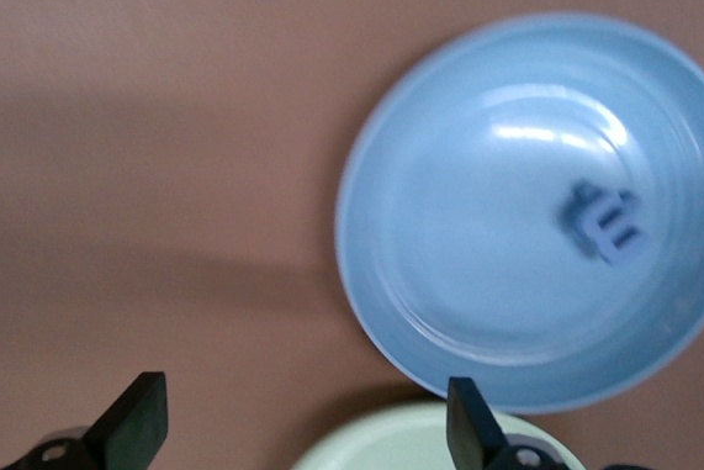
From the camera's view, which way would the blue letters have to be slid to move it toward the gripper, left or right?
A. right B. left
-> B. left
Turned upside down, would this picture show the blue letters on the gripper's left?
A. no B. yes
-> B. yes
